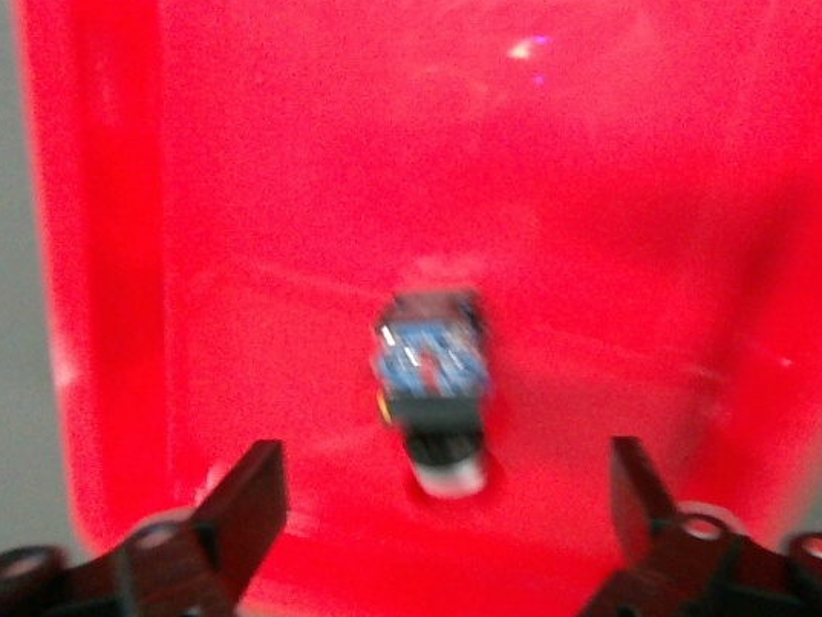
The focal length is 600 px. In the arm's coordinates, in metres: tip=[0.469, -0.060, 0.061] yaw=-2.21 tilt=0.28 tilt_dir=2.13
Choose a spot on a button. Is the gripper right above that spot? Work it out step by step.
Button: pixel (430, 374)
Where the gripper would land: (468, 400)
Gap right in the image ≈ -0.012 m
Gap up in the image ≈ 0.010 m
Image right, in the arm's axes = (cos(yaw), sin(yaw)) = (cos(-2.21), sin(-2.21)) = (-0.597, -0.803)
Image up, in the arm's axes = (-sin(yaw), cos(yaw)) = (0.803, -0.597)
Move = gap right * image right + gap up * image up = -0.012 * (-0.597, -0.803) + 0.010 * (0.803, -0.597) = (0.015, 0.004) m
Target = tip + move = (0.469, -0.060) + (0.015, 0.004) = (0.484, -0.056) m
Distance to move = sqrt(0.015^2 + 0.004^2) = 0.016 m
Lined up (within 0.02 m)? 0.016 < 0.02, so yes
